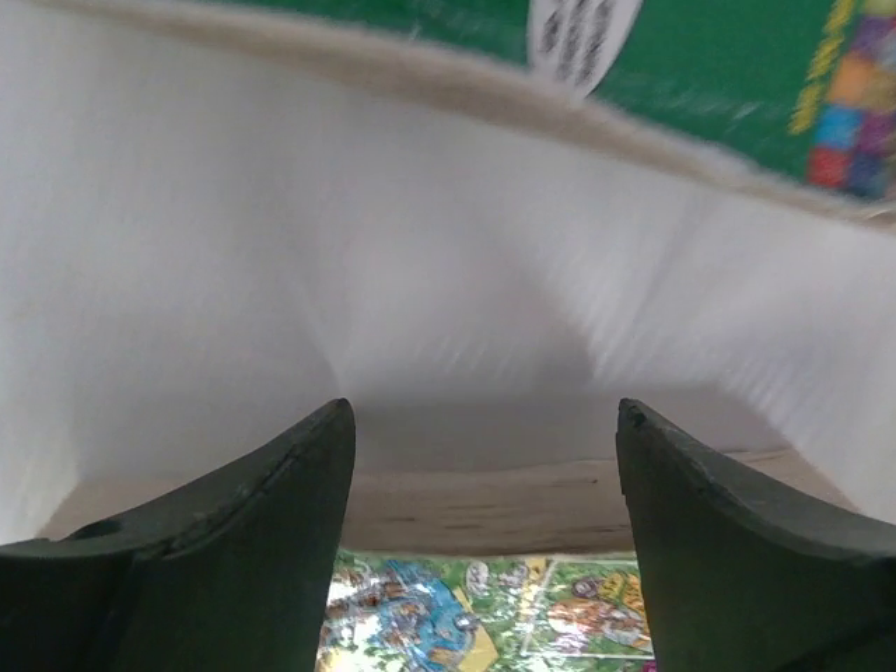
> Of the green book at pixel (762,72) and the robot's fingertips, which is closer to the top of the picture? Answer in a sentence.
The green book at pixel (762,72) is closer to the top edge than the robot's fingertips.
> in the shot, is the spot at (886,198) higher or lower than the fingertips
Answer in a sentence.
In the shot, the spot at (886,198) appears higher than the fingertips.
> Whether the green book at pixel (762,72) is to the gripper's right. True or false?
true
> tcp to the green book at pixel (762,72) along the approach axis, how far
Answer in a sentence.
The remaining forward travel before the fingers are even with the green book at pixel (762,72) is 18 mm.
